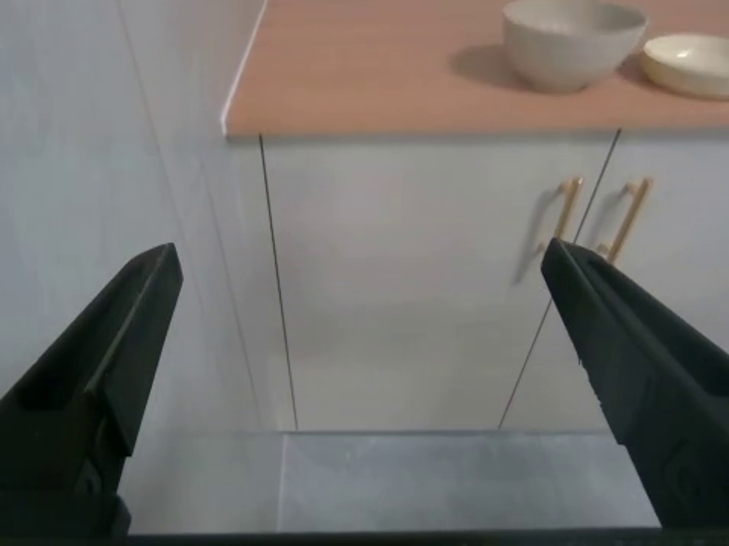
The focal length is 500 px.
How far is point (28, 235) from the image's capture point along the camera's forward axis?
0.19 m

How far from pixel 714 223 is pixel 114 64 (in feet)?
2.27

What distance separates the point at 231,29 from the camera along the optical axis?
509mm

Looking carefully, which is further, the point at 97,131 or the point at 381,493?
the point at 381,493

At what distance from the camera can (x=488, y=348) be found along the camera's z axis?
804mm

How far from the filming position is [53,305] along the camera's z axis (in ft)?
0.67

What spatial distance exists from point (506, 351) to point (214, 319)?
51.8 cm

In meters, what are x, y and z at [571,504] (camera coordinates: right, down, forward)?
(0.408, 0.458, 1.001)

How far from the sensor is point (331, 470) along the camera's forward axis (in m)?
1.01

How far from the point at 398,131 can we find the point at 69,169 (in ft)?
1.19

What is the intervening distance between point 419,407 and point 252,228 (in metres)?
0.51

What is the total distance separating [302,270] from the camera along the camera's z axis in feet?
2.12

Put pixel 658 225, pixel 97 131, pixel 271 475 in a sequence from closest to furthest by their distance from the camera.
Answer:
pixel 97 131 < pixel 658 225 < pixel 271 475

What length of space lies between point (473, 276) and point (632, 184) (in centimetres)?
21.3

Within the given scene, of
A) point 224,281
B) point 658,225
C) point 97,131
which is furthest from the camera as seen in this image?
point 658,225

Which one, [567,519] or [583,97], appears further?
[567,519]

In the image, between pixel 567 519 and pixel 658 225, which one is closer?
pixel 658 225

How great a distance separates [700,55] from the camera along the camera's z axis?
0.62m

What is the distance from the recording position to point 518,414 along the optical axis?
95.5 centimetres

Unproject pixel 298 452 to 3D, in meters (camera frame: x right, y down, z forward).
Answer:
(-0.140, 0.379, 1.033)

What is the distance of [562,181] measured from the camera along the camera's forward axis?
58.4cm

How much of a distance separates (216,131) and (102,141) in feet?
0.75

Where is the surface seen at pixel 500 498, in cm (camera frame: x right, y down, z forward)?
(27.0, 45.0, 100.2)
